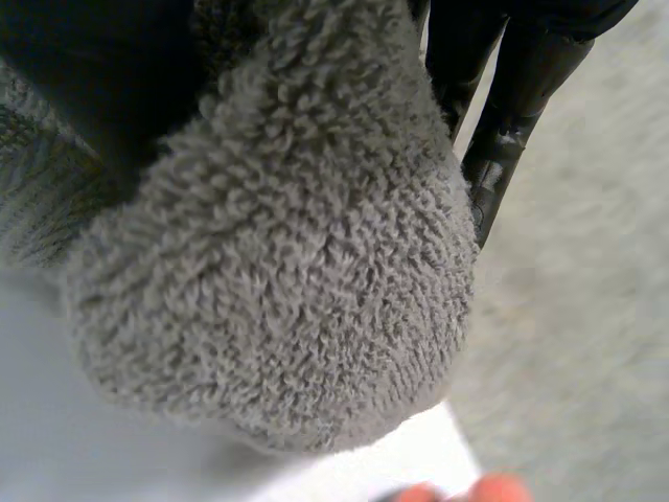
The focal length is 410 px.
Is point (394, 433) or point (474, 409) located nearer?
point (394, 433)

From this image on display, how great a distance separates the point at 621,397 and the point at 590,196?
227 mm

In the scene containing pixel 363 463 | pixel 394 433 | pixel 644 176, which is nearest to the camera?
pixel 363 463

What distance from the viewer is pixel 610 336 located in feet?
1.493

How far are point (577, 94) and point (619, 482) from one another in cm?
43.7

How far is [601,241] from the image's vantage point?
45.7 centimetres

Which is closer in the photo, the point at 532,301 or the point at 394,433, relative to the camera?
the point at 394,433

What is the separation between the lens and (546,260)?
479mm

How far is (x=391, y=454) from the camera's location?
32.6cm

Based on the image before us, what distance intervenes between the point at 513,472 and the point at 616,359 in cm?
18.2

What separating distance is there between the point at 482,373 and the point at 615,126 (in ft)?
1.058

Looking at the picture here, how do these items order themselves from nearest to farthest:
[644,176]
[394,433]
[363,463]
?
1. [363,463]
2. [394,433]
3. [644,176]

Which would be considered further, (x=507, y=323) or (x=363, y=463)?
(x=507, y=323)

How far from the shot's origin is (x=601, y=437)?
0.460 metres

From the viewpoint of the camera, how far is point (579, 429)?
468 millimetres

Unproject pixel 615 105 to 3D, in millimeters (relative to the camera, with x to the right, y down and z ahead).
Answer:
(313, -157, 450)

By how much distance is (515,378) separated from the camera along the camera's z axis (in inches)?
19.46

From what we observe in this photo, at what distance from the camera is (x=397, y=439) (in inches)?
13.83

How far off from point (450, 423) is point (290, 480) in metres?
0.348

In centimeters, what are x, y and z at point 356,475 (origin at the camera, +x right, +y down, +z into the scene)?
(1.7, 15.0, 27.1)

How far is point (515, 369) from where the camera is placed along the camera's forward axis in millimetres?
494

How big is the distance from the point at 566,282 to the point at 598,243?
0.183 ft

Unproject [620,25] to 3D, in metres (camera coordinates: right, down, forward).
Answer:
(0.316, -0.243, 0.446)
